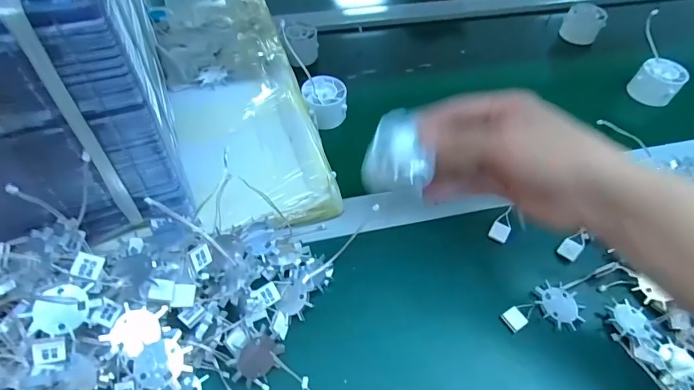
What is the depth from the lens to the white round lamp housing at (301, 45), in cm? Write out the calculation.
Opposite edges: (297, 21), (297, 67)
Real size across the line of sight ≈ 5.9 cm
Size in pixels = 67 − 21 = 46 px
Focal length ≈ 390 px
Depth = focal length × real size ÷ size in pixels = 390 × 5.9 ÷ 46 = 50.0 cm
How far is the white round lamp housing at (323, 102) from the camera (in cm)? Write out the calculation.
Opposite edges: (323, 75), (323, 130)
Real size across the line of sight ≈ 6.2 cm
Size in pixels = 130 − 75 = 55 px
Depth = focal length × real size ÷ size in pixels = 390 × 6.2 ÷ 55 = 44.0 cm
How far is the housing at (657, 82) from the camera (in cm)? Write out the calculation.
Opposite edges: (674, 61), (641, 103)
Real size across the line of sight ≈ 6.7 cm
Size in pixels = √((674 − 641)² + (103 − 61)²) = 53 px
Depth = focal length × real size ÷ size in pixels = 390 × 6.7 ÷ 53 = 49.3 cm
